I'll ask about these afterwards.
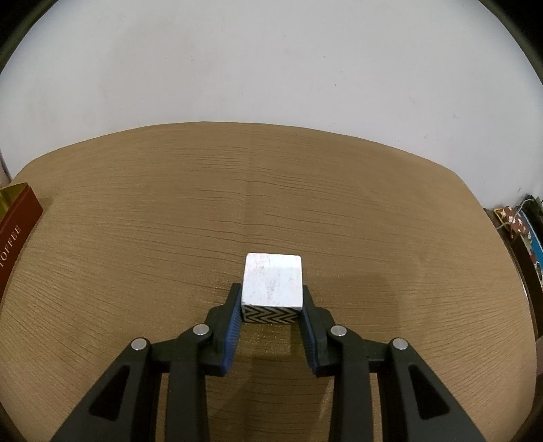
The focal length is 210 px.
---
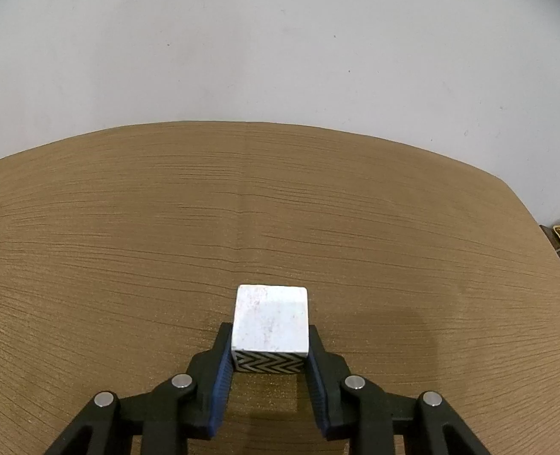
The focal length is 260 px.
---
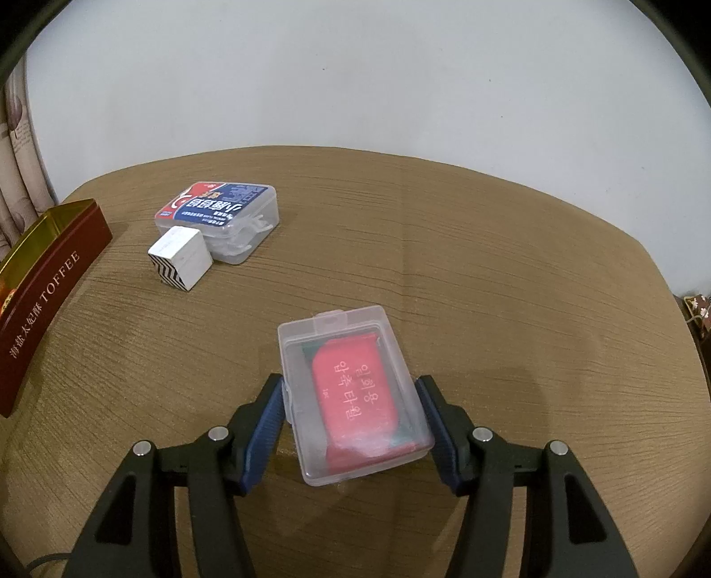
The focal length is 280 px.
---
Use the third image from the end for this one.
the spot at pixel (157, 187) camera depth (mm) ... 192
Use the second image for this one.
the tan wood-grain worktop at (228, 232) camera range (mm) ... 179
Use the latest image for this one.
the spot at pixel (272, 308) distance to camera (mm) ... 160
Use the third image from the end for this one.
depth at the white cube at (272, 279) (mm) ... 106
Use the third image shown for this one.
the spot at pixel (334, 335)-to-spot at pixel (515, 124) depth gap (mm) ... 151
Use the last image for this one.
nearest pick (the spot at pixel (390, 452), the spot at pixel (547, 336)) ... spot at pixel (390, 452)
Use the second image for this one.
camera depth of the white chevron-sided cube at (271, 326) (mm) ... 99
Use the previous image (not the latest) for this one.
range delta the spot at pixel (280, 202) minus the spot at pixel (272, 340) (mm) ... 113
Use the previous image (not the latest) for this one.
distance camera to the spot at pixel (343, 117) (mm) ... 333
